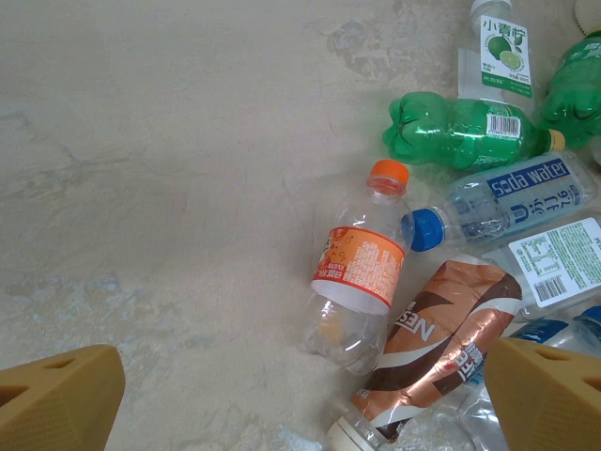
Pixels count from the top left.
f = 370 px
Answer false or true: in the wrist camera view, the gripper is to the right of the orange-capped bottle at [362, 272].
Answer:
False.
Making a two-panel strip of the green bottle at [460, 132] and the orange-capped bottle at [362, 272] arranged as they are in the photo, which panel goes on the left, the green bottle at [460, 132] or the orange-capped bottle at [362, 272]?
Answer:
The orange-capped bottle.
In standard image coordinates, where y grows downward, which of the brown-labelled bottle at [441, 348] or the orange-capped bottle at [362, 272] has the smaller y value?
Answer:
The orange-capped bottle.
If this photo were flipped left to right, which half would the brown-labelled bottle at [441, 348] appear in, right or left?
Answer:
Left.
